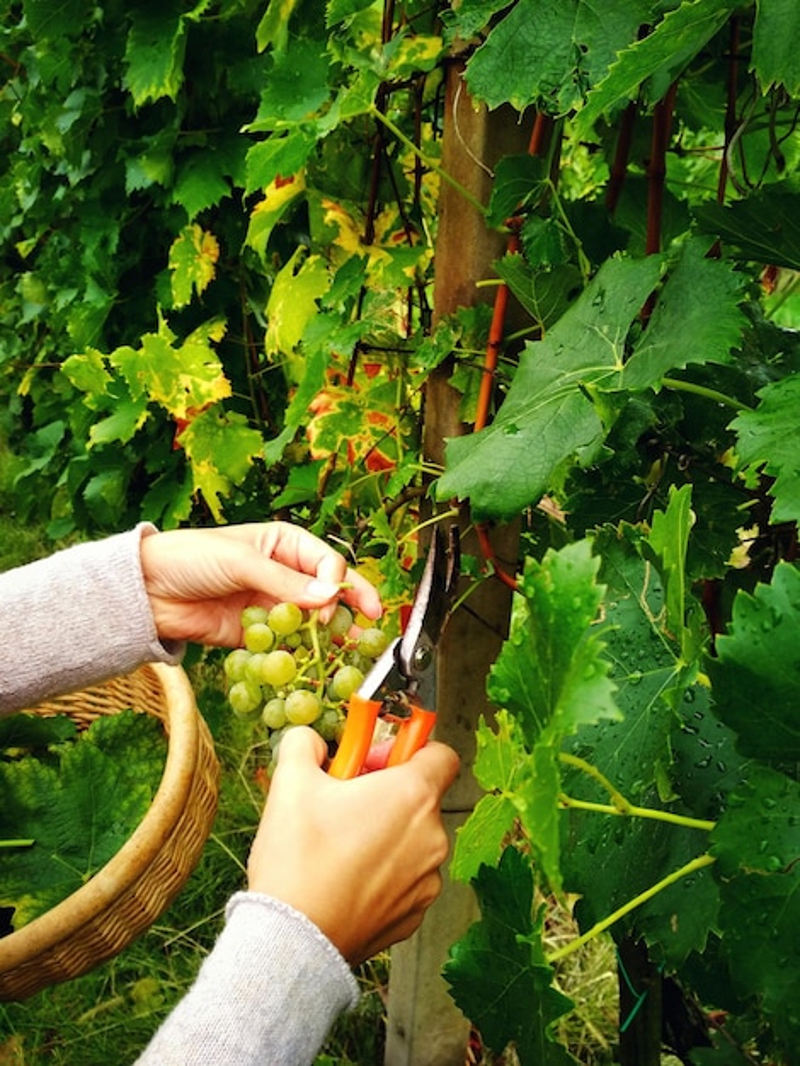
the bunch of green grapes range from camera (cm):
77
which nearer the grapevine leaf at pixel (644, 768) or the pruning shears at pixel (404, 670):
grapevine leaf
the spot at (480, 617) depth (cm):
87
the spot at (630, 12) rearward offset from the spot at (739, 898) (cm):
9
point-to-point distance the spot at (480, 617)–the bunch of green grapes at pixel (298, 670) (cm):
14
the spot at (627, 591) range from camera (cm):
66
